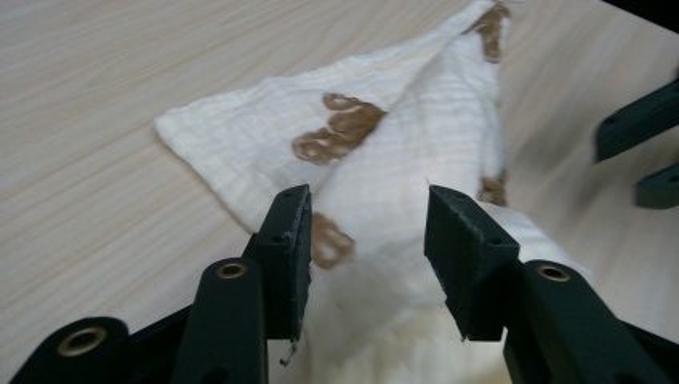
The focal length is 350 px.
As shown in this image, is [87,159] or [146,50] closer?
[87,159]

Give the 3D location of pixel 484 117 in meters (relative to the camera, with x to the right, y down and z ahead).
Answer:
(0.084, -0.042, 0.197)

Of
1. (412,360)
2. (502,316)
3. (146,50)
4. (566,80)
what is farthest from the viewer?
(566,80)

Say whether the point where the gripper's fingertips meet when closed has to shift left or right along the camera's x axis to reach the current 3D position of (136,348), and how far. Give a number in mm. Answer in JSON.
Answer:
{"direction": "left", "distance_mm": 46}

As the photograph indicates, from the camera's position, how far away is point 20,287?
0.142 metres

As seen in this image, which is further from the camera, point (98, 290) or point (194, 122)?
point (194, 122)

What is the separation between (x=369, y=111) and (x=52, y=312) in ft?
0.611

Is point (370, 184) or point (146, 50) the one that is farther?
point (146, 50)

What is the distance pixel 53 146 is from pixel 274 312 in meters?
0.180

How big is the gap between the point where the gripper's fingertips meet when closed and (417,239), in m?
0.046

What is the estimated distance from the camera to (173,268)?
153 mm

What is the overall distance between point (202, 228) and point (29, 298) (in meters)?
0.071

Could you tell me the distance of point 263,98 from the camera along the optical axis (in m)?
0.216

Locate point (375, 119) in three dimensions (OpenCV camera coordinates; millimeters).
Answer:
(23, -45, 216)

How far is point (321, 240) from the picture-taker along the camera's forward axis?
0.147 meters

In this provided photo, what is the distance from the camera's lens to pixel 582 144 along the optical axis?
0.226 m

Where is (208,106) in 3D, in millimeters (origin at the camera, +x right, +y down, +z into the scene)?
(-77, -51, 207)

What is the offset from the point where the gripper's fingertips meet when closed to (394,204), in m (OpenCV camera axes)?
(0.015, -0.001, 0.046)

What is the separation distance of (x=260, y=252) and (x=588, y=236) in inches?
7.48

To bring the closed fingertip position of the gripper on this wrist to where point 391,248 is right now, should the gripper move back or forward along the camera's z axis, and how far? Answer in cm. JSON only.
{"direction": "forward", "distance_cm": 3.3}

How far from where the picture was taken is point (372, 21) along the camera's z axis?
0.921ft

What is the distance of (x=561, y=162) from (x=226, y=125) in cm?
20.5

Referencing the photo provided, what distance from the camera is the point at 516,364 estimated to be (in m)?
0.067

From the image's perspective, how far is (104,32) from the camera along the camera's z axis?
0.236 metres

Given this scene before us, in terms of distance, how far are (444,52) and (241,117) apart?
147mm

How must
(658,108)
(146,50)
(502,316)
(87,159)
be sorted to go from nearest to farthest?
(502,316) < (658,108) < (87,159) < (146,50)

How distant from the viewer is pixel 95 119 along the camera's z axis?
19.4 cm
